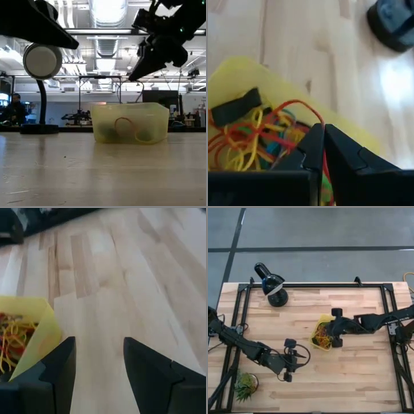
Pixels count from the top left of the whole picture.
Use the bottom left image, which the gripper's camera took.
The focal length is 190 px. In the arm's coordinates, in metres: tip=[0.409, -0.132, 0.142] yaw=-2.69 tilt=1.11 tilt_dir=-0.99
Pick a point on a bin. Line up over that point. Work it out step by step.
Bin: at (36, 342)
Spot straight below the gripper: (123, 407)
Offset right in the picture ≈ -0.090 m
Offset up in the picture ≈ 0.066 m
Picture right, in the arm's axes = (cos(yaw), sin(yaw)) = (cos(-2.69), sin(-2.69)) = (-0.900, -0.436)
Picture up, in the arm's axes = (-sin(yaw), cos(yaw)) = (0.436, -0.900)
Move = offset right × picture right + offset up × picture up = -0.090 × (-0.900, -0.436) + 0.066 × (0.436, -0.900) = (0.110, -0.020) m
New position = tip + move = (0.409, -0.132) + (0.110, -0.020) = (0.519, -0.152) m
Length of the move = √(0.110² + (-0.020)²) = 0.112 m
Lined up to begin with (within 0.02 m)? 0.112 ≥ 0.02, so no
